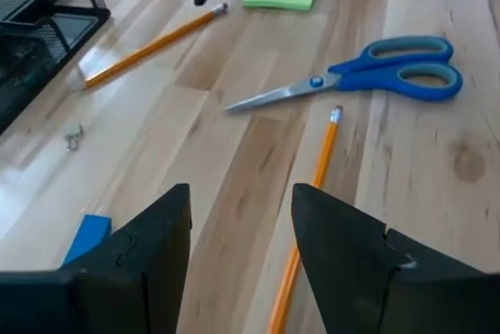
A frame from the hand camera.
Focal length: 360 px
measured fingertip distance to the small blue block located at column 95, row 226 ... 16.5cm
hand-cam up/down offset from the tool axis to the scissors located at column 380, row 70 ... 1.1cm up
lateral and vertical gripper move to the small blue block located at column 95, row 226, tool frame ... 9.2cm to the left, 8.2cm down
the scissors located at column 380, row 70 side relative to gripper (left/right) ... right
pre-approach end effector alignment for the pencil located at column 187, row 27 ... 4.1cm to the left, 3.8cm up
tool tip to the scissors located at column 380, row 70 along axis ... 19.1cm
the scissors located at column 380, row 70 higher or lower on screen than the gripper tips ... higher
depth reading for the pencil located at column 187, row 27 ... 38.2cm
